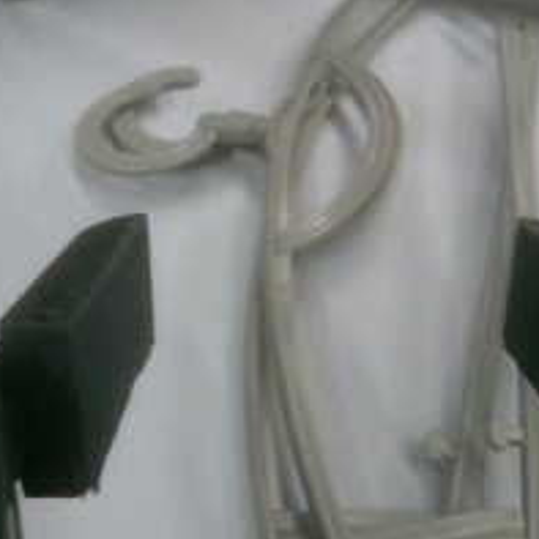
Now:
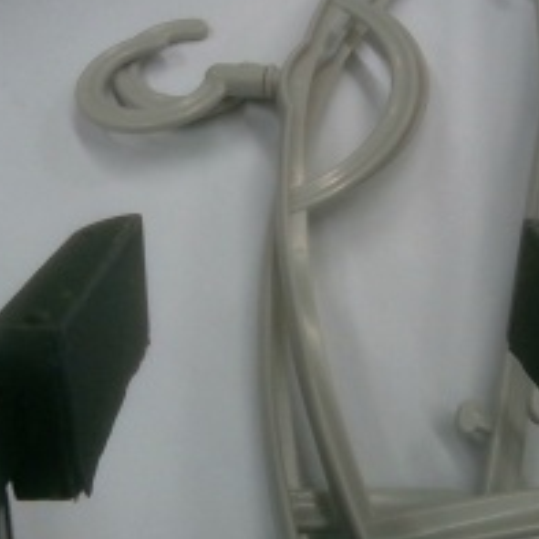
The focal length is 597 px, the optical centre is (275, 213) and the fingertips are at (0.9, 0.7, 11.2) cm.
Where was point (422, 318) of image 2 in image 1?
[394, 353]
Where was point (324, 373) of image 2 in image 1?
[304, 396]
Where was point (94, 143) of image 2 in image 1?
[91, 185]
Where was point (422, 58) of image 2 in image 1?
[397, 109]
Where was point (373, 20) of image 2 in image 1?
[352, 73]
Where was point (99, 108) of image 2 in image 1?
[97, 150]
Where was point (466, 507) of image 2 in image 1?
[432, 526]
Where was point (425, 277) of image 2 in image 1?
[398, 315]
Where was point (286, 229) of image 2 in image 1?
[272, 270]
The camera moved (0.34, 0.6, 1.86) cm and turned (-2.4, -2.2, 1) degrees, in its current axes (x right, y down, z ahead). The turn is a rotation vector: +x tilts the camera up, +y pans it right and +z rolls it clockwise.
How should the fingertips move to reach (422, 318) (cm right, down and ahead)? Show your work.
In image 1: (394, 353)
Lens distortion: small
With the camera's turn undone = (394, 353) rotated by (2.4, 2.2, -1) degrees = (419, 326)
Parallax in y = 326 - 318 = 8 px, too small to triangulate
Estimated depth ~ 20.3 cm
Right of the camera = (x - centre x) * depth / focal length = (422 - 275) * 20.3 / 597 = 5.0 cm
Down from the camera = (y - centre y) * depth / focal length = (318 - 213) * 20.3 / 597 = 3.6 cm
Offset = (right, down, depth) - fingertips = (5.0, 3.6, 20.3) - (0.9, 0.7, 11.2) = (4.1, 2.9, 9.1) cm
Would the fingertips close on that exact spot? no
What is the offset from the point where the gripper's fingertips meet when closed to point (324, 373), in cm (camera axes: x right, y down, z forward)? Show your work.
In image 1: (304, 396)
Lens distortion: small
With the camera's turn undone = (304, 396) rotated by (2.4, 2.2, -1) degrees = (330, 369)
Parallax in x = 330 - 324 = 6 px, too small to triangulate
Estimated depth ~ 18.8 cm
Right of the camera = (x - centre x) * depth / focal length = (324 - 275) * 18.8 / 597 = 1.5 cm
Down from the camera = (y - centre y) * depth / focal length = (373 - 213) * 18.8 / 597 = 5.0 cm
Offset = (right, down, depth) - fingertips = (1.5, 5.0, 18.8) - (0.9, 0.7, 11.2) = (0.6, 4.3, 7.6) cm
Would the fingertips close on that exact spot? no
